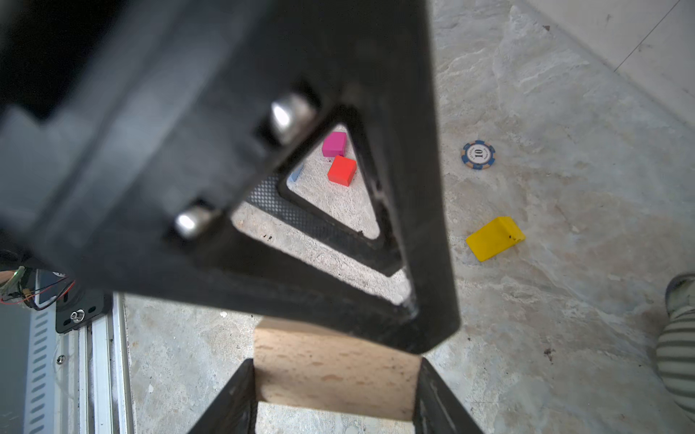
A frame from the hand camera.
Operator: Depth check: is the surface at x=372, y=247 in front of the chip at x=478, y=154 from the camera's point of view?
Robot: yes
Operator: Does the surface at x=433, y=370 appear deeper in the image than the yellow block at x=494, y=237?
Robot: no
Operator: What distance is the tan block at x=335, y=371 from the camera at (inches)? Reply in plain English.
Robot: The estimated depth of the tan block at x=335, y=371 from the camera is 3.4 in.
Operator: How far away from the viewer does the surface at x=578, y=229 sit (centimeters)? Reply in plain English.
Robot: The camera sees the surface at x=578, y=229 at a depth of 26.8 cm.
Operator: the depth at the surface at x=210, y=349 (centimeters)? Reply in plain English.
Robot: The depth of the surface at x=210, y=349 is 29.0 cm.
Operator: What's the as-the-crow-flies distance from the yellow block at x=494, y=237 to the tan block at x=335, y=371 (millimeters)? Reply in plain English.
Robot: As the crow flies, the yellow block at x=494, y=237 to the tan block at x=335, y=371 is 246 mm.
